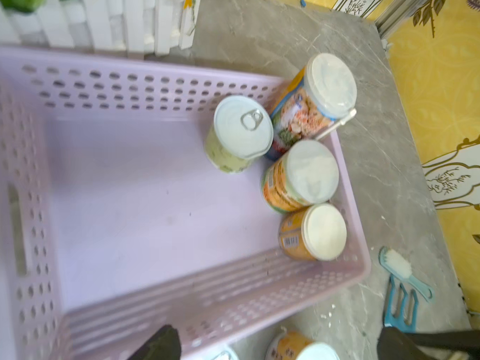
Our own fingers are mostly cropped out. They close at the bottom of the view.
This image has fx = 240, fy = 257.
| end effector lateral offset to the small brush near (392,261) | right: 0.21 metres |
| the small brush near (392,261) distance from lens | 0.43 metres |
